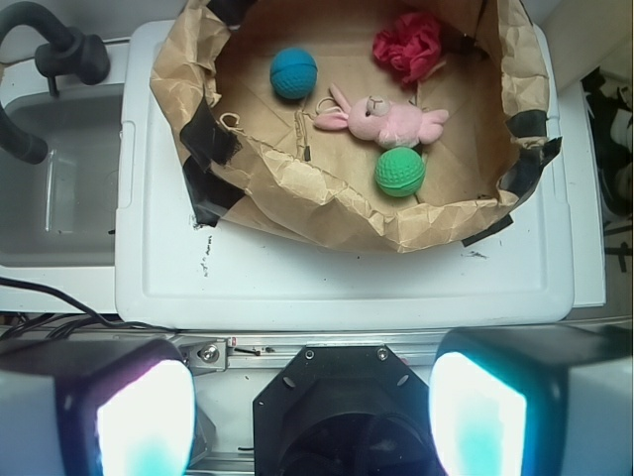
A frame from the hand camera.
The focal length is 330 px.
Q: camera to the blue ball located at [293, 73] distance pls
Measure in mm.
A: 307 millimetres.
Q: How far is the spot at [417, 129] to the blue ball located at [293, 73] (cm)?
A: 12.8 centimetres.
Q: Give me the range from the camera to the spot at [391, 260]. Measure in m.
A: 0.323 metres.
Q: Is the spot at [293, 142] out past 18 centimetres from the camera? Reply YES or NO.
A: YES.
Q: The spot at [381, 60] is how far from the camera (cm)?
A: 32.8 centimetres.
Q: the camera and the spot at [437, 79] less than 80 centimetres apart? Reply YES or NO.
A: YES.
